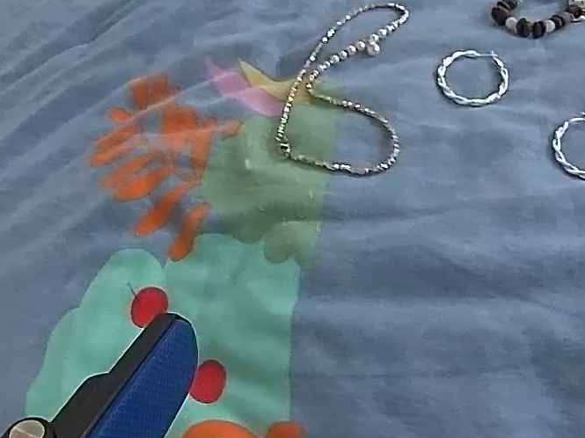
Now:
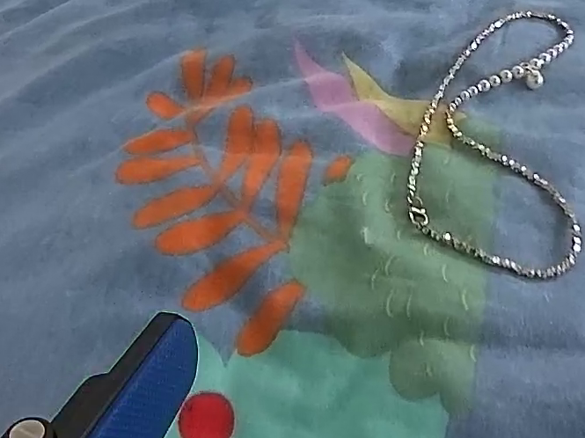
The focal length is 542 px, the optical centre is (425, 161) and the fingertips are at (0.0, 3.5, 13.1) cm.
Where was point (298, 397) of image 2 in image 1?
[207, 279]
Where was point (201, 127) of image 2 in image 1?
[145, 122]
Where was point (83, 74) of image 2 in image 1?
[62, 107]
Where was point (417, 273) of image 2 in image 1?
[279, 180]
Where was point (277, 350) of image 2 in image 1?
[194, 251]
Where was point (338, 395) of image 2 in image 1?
[232, 272]
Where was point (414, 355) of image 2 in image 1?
[278, 233]
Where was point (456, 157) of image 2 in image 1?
[311, 108]
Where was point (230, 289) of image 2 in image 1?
[164, 218]
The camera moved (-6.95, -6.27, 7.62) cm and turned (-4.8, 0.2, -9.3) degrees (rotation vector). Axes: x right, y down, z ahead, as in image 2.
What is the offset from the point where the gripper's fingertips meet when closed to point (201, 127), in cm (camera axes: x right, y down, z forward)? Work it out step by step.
Match in image 1: (145, 122)
Lens distortion: too large to triangulate
Depth by eye: about 22.6 cm
Right of the camera: about -9.9 cm
Down from the camera: about -1.5 cm
From the fingertips = (right, down, depth) - fingertips = (-9.9, -1.5, 22.6) - (0.0, 3.5, 13.1) = (-9.9, -5.0, 9.5) cm
If I closed now, would that point be between the fingertips? no
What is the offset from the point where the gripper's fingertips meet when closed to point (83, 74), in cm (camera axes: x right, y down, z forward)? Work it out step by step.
Match in image 1: (62, 107)
Lens distortion: too large to triangulate
Depth by eye: about 24.6 cm
Right of the camera: about -18.4 cm
Down from the camera: about -4.7 cm
From the fingertips = (right, down, depth) - fingertips = (-18.4, -4.7, 24.6) - (0.0, 3.5, 13.1) = (-18.4, -8.2, 11.5) cm
If I closed now, would that point be between the fingertips? no
